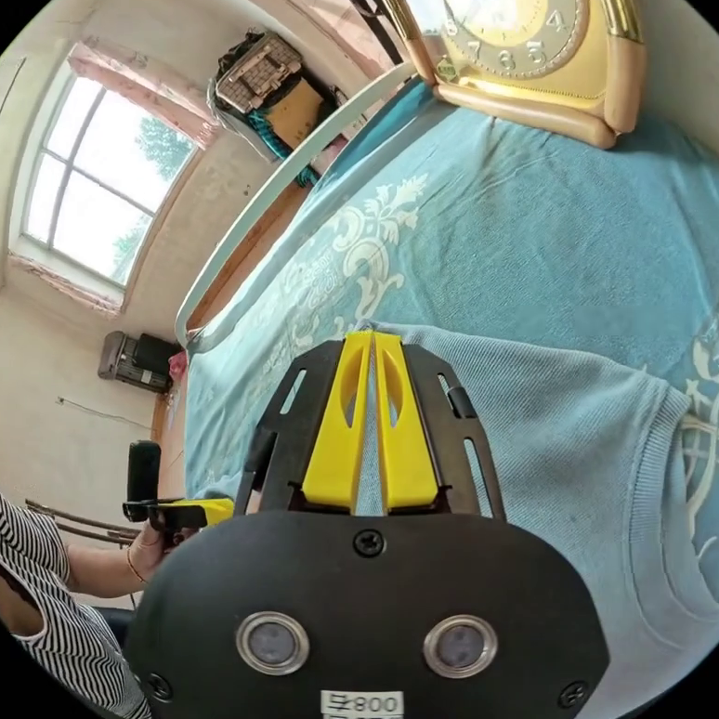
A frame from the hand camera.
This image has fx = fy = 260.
Point to any garment, then give the depth in meters. Answer 'can't see it' if you can't see it.
(x=572, y=466), 0.121 m

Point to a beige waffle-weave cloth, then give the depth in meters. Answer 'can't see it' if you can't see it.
can't see it

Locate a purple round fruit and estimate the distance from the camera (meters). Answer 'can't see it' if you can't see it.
can't see it

